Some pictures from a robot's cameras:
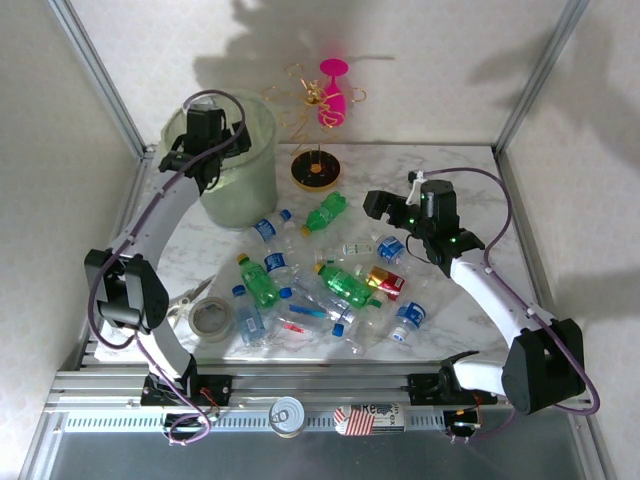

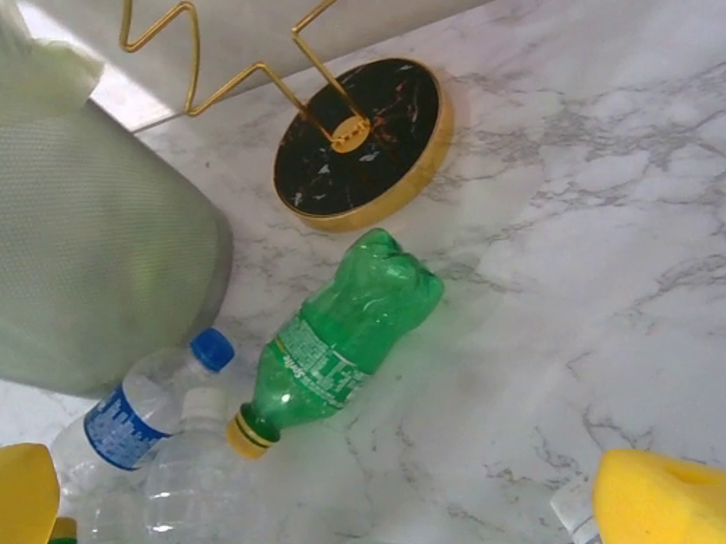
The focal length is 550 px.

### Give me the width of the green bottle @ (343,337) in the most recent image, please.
0.06 meters

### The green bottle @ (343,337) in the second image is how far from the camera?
0.31 meters

